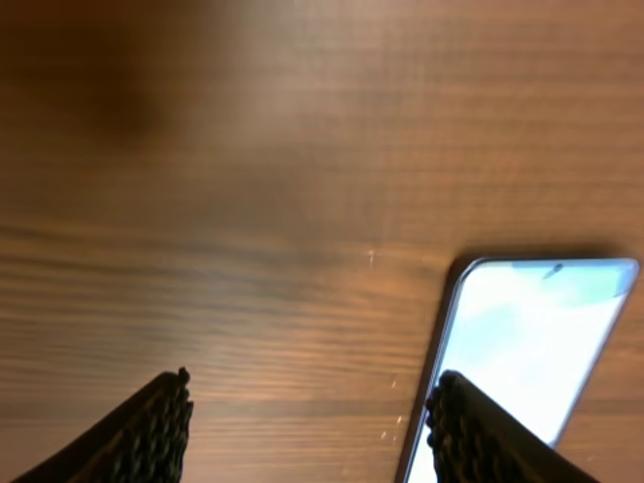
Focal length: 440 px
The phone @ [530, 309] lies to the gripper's right.
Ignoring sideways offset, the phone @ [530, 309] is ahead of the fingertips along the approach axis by 75 millimetres.
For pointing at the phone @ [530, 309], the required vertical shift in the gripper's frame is down.
